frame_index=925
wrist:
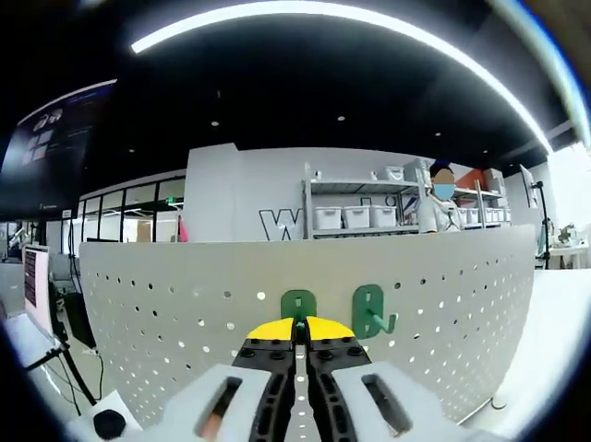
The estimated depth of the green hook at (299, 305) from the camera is 13 cm.
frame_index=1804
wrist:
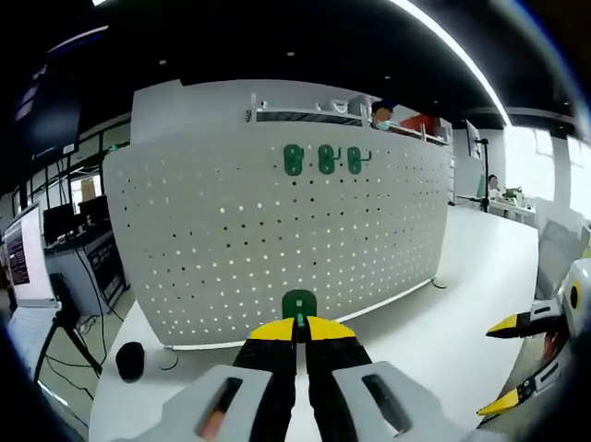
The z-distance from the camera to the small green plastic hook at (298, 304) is 13 cm.
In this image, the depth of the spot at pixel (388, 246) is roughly 36 cm.
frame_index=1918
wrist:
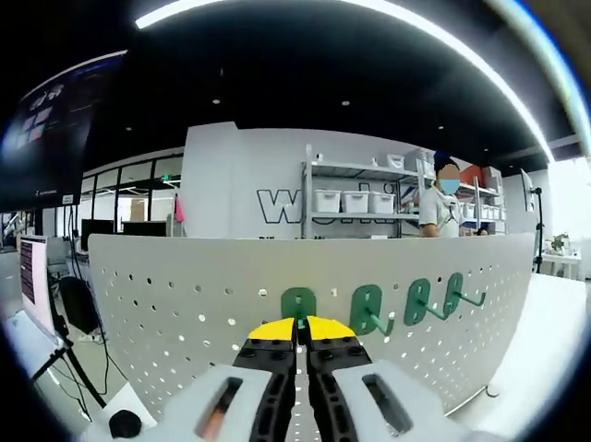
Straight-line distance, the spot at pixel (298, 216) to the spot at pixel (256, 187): 72 cm.
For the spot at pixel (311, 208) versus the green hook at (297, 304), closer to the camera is the green hook at (297, 304).
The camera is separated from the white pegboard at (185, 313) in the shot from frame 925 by 13 cm.
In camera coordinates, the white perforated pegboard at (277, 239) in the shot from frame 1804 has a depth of 29 cm.
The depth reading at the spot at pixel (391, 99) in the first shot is 183 cm.
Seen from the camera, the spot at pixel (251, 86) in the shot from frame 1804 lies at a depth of 228 cm.
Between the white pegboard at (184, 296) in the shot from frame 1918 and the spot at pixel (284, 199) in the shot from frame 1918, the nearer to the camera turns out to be the white pegboard at (184, 296) in the shot from frame 1918.
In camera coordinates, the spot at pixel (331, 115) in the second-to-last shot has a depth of 228 cm.
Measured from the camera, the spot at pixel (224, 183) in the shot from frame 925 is 258 cm away.
